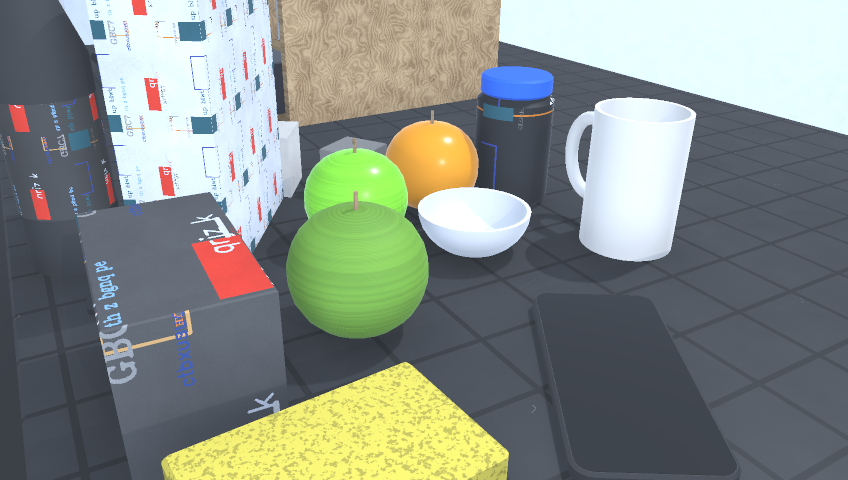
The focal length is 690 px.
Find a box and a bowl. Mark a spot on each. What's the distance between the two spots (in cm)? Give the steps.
Box: at (181, 325), depth: about 27.1 cm
Bowl: at (474, 216), depth: about 52.6 cm
Gap in the image plane: about 14.3 cm
Depth gap = 52.6 - 27.1 = 25.5 cm
Total distance = sqrt(gap in the image plane^2 + depth gap^2) = sqrt(14.3^2 + 25.5^2) = 29.2 cm
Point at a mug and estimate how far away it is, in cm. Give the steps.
Pixel: (631, 175)
Edge pixels: (607, 256), (637, 98)
Apparent size = sqrt((637 - 607)^2 + (256 - 98)^2) = 161 px
True size: about 11.8 cm
Distance from the camera = focal length * true size / apparent size = 690 * 11.8 / 161 = 50.6 cm
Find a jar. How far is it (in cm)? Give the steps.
Pixel: (514, 131)
Edge pixels: (476, 131), (550, 138)
Apparent size = sqrt((550 - 476)^2 + (138 - 131)^2) = 74 px
True size: about 5.9 cm
Distance from the camera = focal length * true size / apparent size = 690 * 5.9 / 74 = 55.0 cm
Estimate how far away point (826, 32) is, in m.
3.114
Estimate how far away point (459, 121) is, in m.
0.799
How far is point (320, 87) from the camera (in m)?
0.768
